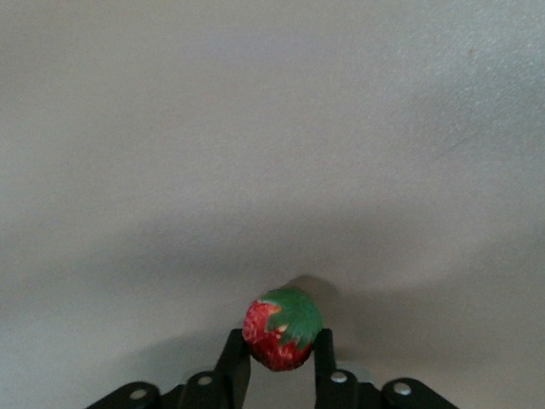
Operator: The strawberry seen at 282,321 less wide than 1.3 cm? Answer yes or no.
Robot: No.
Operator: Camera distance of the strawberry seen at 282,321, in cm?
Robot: About 14.1 cm.
